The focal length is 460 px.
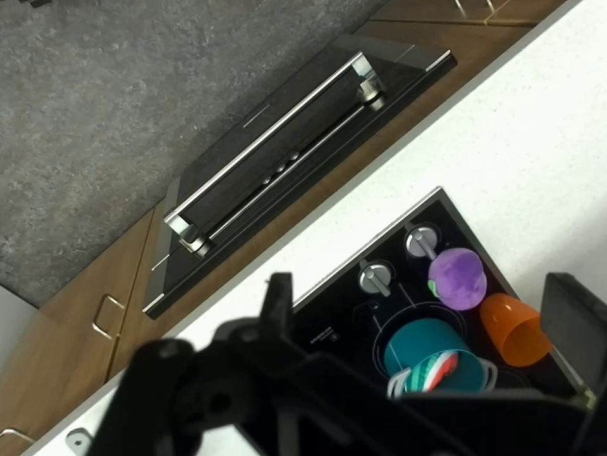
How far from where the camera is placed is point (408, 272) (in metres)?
0.588

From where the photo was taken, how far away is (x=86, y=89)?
1.243 metres

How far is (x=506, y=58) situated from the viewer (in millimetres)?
497

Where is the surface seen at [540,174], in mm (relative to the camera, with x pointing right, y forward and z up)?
(295, 563, 66)

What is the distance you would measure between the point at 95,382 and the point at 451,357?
0.493 m

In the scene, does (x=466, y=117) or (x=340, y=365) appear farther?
(x=466, y=117)

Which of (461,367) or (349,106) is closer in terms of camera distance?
(461,367)

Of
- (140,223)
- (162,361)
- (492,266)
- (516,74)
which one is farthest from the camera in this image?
(140,223)

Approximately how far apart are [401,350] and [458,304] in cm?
9.8

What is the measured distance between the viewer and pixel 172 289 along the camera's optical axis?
2.253 ft

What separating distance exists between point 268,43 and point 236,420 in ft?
4.100

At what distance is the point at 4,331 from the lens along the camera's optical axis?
1326 mm

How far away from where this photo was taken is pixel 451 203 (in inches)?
21.84

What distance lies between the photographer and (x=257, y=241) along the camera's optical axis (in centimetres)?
65.0

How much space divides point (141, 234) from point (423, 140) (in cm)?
85.5

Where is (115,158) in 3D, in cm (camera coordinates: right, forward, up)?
(-52.9, 133.7, 19.5)

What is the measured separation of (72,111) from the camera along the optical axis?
1265mm

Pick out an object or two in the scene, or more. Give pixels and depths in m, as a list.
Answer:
- orange cup [511, 329]: 0.556 m
- teal pot [428, 344]: 0.564 m
- purple ball [456, 278]: 0.533 m
